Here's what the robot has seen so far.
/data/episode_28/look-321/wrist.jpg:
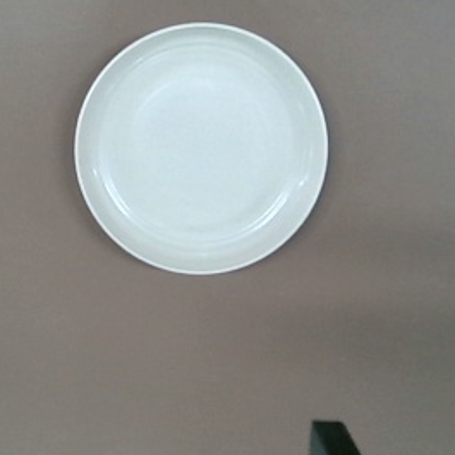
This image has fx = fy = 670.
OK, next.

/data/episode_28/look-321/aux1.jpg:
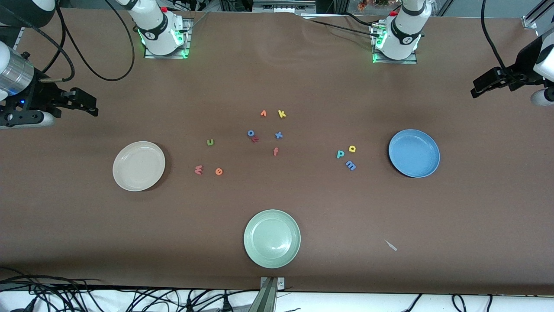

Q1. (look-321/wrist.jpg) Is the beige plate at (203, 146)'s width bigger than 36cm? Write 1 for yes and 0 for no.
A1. 0

